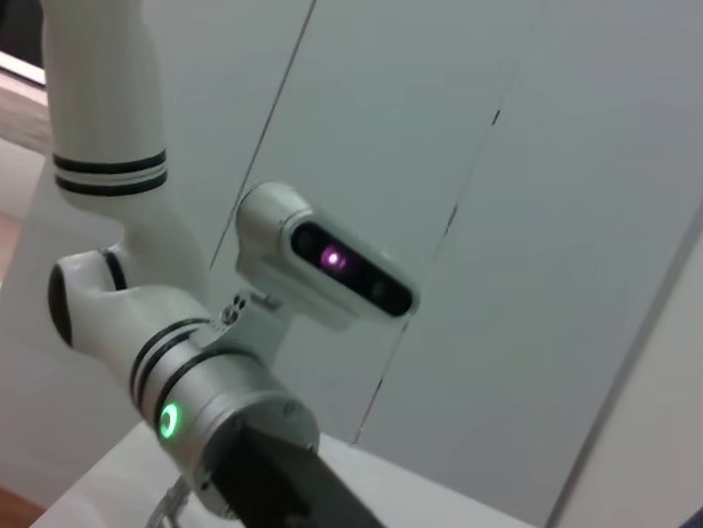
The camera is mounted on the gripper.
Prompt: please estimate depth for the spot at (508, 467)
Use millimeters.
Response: approx. 1470 millimeters

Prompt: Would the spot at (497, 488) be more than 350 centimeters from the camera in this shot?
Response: no

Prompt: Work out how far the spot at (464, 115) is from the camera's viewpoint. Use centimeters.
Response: approx. 140.3 centimeters

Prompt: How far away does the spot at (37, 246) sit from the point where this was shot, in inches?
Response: approx. 62.5 inches

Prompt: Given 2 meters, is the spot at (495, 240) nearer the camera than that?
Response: yes

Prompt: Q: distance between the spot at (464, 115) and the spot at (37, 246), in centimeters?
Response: approx. 85.7 centimeters

